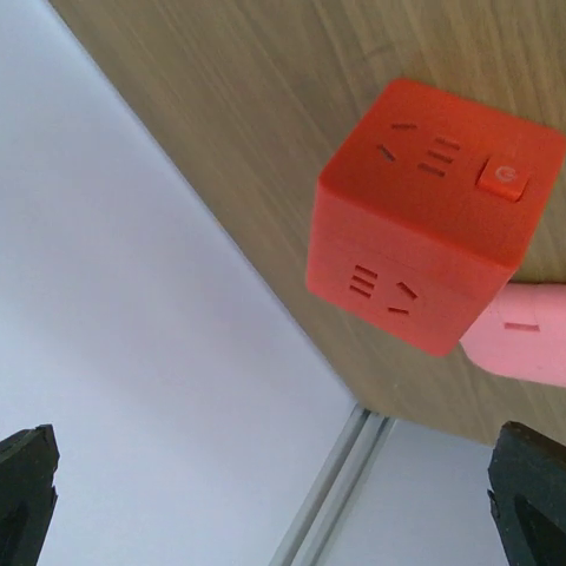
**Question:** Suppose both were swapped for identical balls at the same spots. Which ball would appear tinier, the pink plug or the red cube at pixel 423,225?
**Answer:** the pink plug

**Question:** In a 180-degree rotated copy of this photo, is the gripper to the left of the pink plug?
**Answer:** no

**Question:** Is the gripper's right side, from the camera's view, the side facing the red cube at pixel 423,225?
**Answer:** yes

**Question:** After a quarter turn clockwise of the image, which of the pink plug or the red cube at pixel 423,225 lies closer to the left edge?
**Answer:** the pink plug

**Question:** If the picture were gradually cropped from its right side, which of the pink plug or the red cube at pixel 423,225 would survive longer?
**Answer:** the red cube

